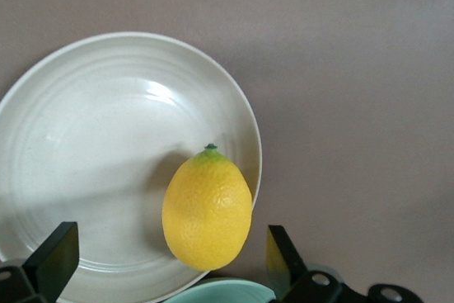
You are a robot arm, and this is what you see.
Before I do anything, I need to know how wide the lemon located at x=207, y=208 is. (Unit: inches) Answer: 2.6 in
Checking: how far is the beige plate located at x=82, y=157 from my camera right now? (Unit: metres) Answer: 0.225 m
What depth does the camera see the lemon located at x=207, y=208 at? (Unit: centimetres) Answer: 20.3 cm
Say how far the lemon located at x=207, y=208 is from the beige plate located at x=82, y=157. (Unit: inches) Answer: 3.7 in
